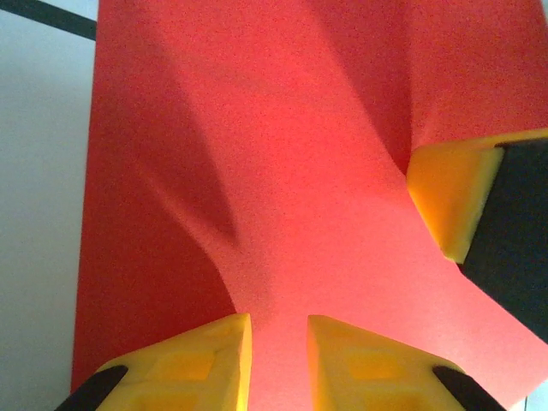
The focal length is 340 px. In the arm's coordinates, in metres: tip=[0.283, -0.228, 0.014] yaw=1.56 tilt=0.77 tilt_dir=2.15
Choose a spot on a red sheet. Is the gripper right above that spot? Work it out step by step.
Red sheet: pixel (258, 124)
Going straight down, the gripper lands at: (268, 325)
Offset right in the picture ≈ -0.003 m
Offset up in the picture ≈ 0.057 m
Picture right, in the arm's axes = (cos(yaw), sin(yaw)) = (cos(1.56), sin(1.56)) = (0.011, 1.000)
Picture up, in the arm's axes = (-sin(yaw), cos(yaw)) = (-1.000, 0.011)
Move = offset right * picture right + offset up * picture up = -0.003 * (0.011, 1.000) + 0.057 * (-1.000, 0.011) = (-0.057, -0.002) m
Target = tip + move = (0.283, -0.228) + (-0.057, -0.002) = (0.226, -0.230) m
Distance to move = sqrt((-0.057)^2 + (-0.002)^2) = 0.057 m
Lined up (within 0.02 m)? 0.057 >= 0.02, so no
